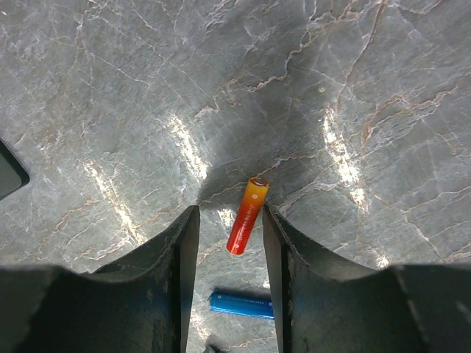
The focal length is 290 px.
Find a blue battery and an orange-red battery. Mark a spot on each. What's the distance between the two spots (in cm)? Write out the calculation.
Blue battery: at (221, 303), depth ~ 17.2 cm
Orange-red battery: at (257, 187), depth ~ 13.8 cm
Offset across the image ~ 7.3 cm
Depth offset = 17.2 - 13.8 = 3.4 cm
Total distance = sqrt(offset across the image**2 + depth offset**2) = sqrt(7.3**2 + 3.4**2) = 8.1 cm
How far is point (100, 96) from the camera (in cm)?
14.2
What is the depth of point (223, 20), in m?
0.12
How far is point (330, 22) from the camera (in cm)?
11.6
